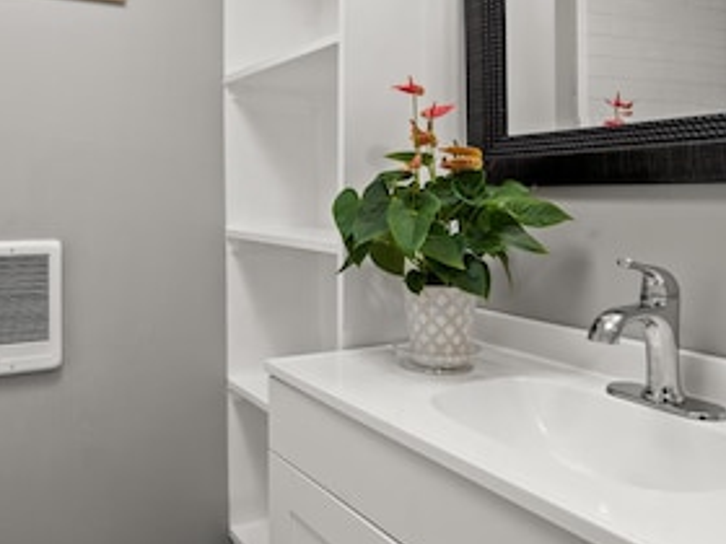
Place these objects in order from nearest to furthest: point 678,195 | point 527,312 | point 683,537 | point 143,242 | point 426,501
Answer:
point 683,537 → point 426,501 → point 678,195 → point 527,312 → point 143,242

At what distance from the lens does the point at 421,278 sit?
4.13 ft

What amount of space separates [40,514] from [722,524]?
1.49 meters

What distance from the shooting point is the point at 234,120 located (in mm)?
1840

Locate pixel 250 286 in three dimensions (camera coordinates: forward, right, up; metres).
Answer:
(1.92, -0.32, -0.04)

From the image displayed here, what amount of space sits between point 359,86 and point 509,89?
0.96ft

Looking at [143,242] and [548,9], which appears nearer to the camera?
[548,9]

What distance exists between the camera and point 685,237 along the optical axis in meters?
1.18

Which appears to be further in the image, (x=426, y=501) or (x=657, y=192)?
(x=657, y=192)

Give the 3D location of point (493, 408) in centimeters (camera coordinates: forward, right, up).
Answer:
(118, 19, -21)

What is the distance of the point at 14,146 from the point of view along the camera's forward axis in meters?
1.54

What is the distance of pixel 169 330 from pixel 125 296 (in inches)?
5.9

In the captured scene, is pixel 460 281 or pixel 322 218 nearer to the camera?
pixel 460 281

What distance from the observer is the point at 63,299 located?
1.63 m

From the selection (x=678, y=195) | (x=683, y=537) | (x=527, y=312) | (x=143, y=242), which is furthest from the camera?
(x=143, y=242)

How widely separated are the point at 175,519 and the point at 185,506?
0.04 m

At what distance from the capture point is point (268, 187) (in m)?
1.91

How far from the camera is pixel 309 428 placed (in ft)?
3.90

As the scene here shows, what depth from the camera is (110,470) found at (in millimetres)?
1743

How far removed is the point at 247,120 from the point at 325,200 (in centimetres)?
31

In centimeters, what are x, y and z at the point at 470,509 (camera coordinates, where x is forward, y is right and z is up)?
(86, 11, -27)

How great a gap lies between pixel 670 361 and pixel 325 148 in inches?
43.7

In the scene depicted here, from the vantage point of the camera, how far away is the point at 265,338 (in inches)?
77.1
